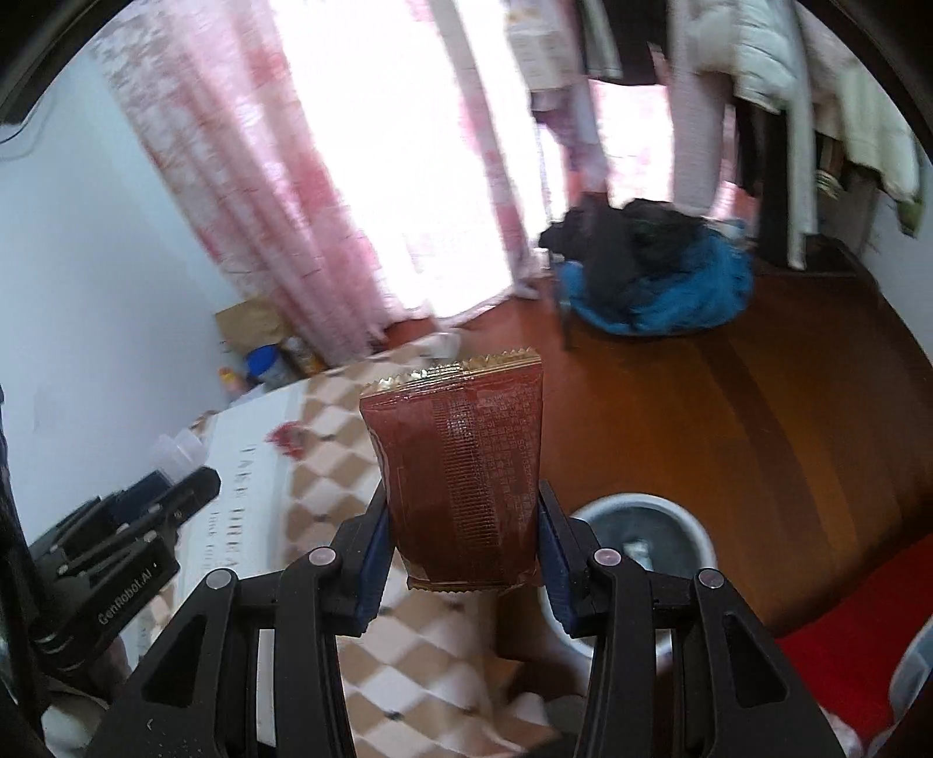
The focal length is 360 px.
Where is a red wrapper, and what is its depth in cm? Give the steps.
Position in the image: (455, 435)
Opposite edges: (387, 495), (538, 462)
Apparent size = √((538 - 387)² + (495 - 462)²) = 155 px
True size ≈ 4.6 cm
Depth = focal length · true size / apparent size = 360 · 4.6 / 155 = 10.7 cm
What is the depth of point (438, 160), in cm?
78.4
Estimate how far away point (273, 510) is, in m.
0.429
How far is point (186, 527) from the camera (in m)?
0.454
